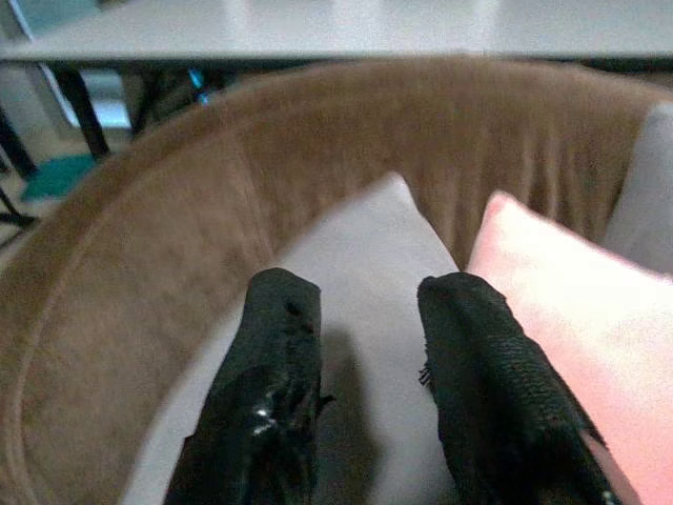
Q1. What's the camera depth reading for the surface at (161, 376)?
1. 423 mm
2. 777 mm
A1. 1

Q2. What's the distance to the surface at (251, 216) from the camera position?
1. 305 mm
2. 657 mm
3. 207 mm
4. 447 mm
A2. 4

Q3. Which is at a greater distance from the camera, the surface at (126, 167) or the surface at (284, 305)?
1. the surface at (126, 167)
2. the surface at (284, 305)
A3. 1

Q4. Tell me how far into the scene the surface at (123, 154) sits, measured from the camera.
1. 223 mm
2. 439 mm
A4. 2

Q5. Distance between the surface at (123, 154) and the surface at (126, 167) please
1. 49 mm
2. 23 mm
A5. 2

